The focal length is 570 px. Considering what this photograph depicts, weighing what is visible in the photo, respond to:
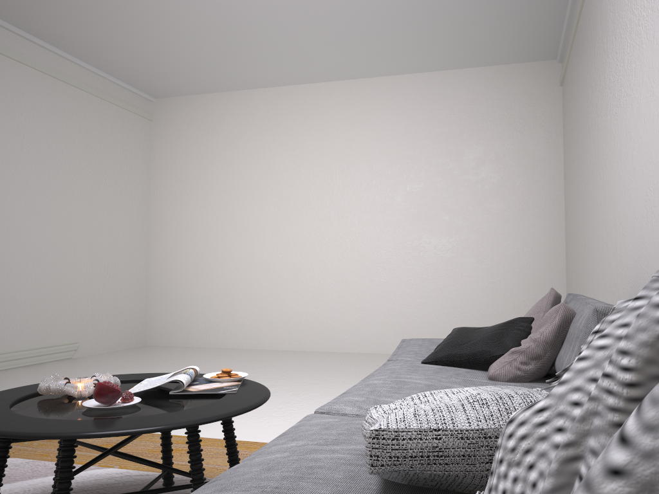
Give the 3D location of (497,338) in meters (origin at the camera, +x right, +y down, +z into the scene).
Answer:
(0.59, 0.37, 2.33)

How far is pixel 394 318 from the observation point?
6471 millimetres

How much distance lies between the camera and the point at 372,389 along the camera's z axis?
77.4 inches

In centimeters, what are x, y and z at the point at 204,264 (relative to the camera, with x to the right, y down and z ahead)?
(-186, 21, 716)

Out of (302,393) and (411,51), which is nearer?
(302,393)

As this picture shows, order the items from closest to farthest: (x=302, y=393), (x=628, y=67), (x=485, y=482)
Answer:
(x=485, y=482) < (x=628, y=67) < (x=302, y=393)

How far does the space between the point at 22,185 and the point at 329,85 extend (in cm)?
348

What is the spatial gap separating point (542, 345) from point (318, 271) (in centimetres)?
479

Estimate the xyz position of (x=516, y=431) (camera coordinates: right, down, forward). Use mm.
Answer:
(178, 200, 618)

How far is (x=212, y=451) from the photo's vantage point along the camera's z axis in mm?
2736

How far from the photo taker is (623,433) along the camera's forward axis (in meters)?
0.38

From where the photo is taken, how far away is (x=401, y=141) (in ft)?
21.5

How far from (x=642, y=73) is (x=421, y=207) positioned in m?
4.03

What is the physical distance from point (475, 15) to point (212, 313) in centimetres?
452

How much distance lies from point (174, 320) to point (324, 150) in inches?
113

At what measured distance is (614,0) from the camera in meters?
3.07

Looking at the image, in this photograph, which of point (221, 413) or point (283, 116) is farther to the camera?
point (283, 116)

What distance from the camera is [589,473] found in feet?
1.22

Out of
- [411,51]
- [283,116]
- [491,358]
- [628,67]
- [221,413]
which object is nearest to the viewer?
[221,413]

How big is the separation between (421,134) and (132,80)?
11.5ft

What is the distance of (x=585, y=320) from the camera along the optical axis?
1.64m

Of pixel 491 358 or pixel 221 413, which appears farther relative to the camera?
pixel 491 358

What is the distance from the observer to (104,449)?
75.5 inches
